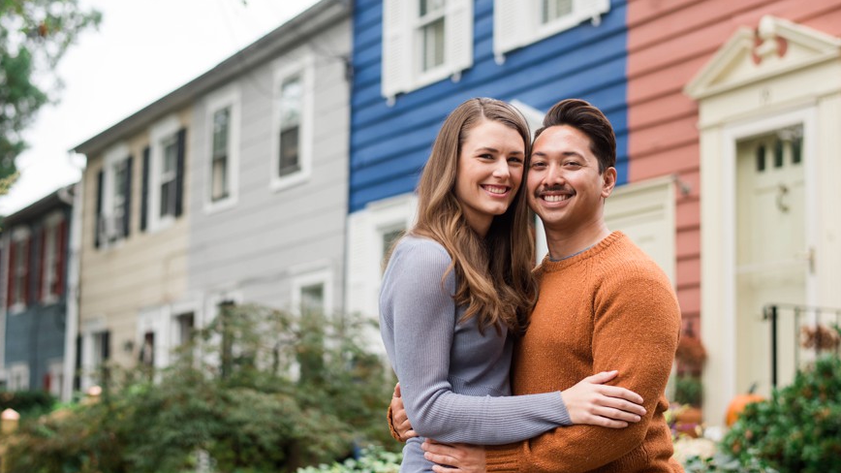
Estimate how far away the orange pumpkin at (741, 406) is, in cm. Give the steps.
Edges: (725, 426), (763, 396)
Actual span ≈ 35.8 cm
Span in pixels = sqrt((763 - 725)^2 + (426 - 396)^2) = 48 px
Focal length ≈ 1030 px
Depth = focal length * actual span / span in pixels = 1030 * 35.8 / 48 = 768.2 cm
